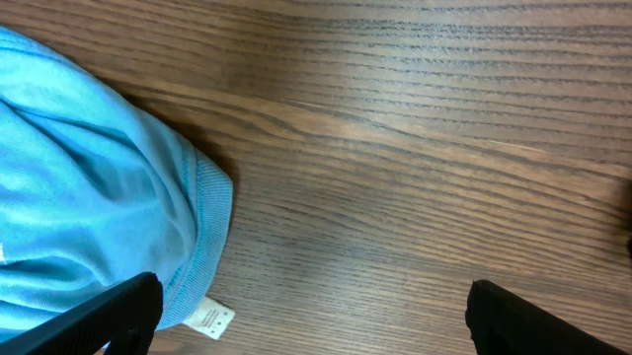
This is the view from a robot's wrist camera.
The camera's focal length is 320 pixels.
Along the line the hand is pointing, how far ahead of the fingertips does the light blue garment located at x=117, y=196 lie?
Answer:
7.3 cm
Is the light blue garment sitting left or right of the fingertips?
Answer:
Left
